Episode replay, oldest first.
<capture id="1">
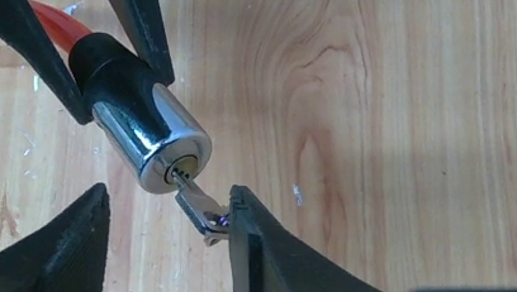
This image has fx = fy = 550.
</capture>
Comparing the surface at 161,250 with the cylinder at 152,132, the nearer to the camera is the cylinder at 152,132.
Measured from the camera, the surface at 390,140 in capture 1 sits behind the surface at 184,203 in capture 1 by 0.095 meters.
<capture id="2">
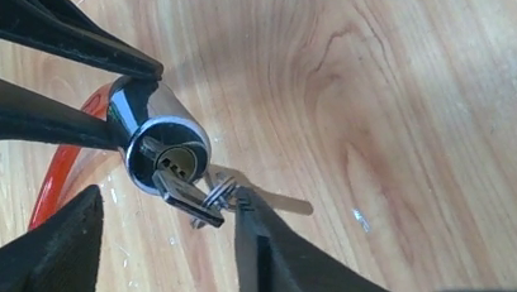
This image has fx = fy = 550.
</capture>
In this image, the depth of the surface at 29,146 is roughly 0.370 meters.
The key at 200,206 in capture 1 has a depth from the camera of 0.153 meters.
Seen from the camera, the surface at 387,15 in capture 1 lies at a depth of 0.260 meters.
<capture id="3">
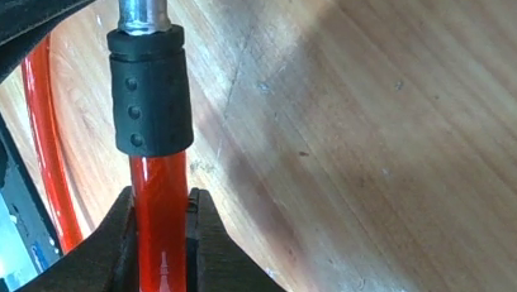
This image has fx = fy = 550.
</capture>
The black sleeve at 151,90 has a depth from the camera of 0.107 meters.
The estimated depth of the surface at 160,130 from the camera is 0.110 meters.
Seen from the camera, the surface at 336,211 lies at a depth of 0.122 meters.
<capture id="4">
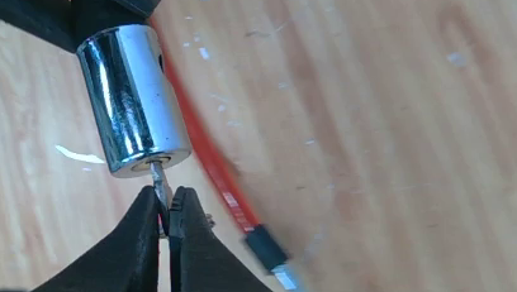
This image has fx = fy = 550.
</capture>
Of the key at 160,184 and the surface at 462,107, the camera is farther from the surface at 462,107.
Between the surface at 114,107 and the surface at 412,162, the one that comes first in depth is the surface at 114,107.
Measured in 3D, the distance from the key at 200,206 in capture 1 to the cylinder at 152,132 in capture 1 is 0.025 meters.
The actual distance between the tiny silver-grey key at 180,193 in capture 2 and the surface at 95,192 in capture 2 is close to 0.023 meters.
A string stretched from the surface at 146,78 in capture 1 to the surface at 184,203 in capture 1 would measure 0.041 meters.
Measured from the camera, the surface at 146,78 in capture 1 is 0.165 meters away.
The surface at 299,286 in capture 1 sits 0.083 meters from the camera.
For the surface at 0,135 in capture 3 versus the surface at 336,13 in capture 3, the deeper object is the surface at 0,135 in capture 3.
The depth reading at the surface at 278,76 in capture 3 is 0.121 meters.
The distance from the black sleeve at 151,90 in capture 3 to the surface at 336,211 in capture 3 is 0.048 meters.
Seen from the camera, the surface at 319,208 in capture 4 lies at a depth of 0.338 meters.
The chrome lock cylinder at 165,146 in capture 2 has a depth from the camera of 0.151 meters.
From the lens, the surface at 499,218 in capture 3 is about 0.091 meters away.
